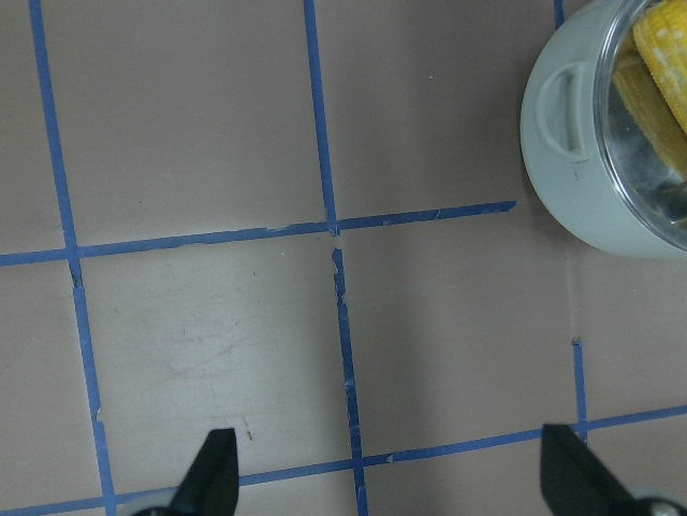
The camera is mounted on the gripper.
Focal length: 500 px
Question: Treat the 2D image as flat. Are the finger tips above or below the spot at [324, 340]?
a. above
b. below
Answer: b. below

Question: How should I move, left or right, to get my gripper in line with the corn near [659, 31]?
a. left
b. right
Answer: b. right

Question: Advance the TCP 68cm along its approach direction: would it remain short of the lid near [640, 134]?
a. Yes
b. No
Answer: b. No

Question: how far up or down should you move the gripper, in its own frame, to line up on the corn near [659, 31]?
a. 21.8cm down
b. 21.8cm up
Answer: b. 21.8cm up

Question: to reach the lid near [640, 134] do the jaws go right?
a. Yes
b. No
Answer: a. Yes

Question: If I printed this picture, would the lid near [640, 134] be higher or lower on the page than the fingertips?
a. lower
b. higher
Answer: b. higher

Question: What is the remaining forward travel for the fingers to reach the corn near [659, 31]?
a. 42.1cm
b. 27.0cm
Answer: b. 27.0cm

